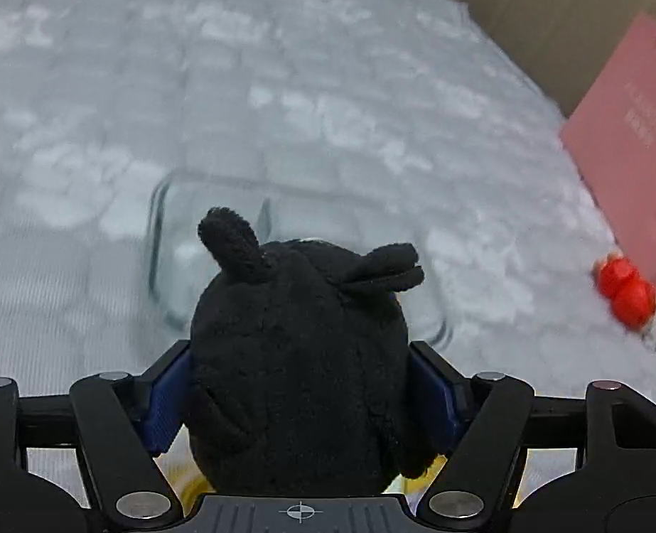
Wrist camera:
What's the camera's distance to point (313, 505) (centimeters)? It's roughly 6.6 centimeters from the lens.
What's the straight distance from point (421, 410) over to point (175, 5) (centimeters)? I'd say 69.5 centimeters.
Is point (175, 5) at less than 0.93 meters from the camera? Yep
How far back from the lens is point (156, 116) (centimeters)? Somewhere near 46.5 centimeters.
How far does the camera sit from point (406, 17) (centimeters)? Point (406, 17) sits about 94.8 centimeters away.
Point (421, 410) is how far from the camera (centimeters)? About 12.5 centimeters from the camera.
